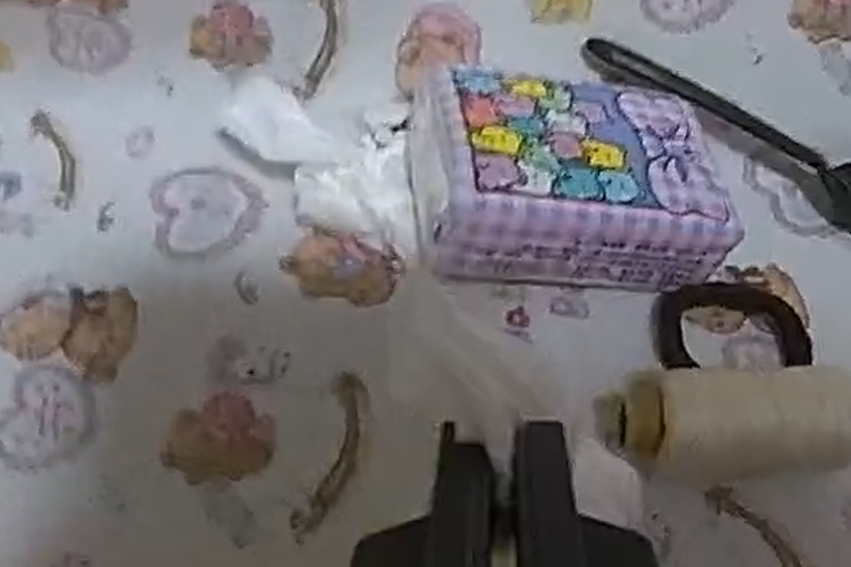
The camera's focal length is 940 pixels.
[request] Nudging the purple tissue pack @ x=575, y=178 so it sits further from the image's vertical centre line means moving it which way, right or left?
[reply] right
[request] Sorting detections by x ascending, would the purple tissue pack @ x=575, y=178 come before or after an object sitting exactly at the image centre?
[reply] after
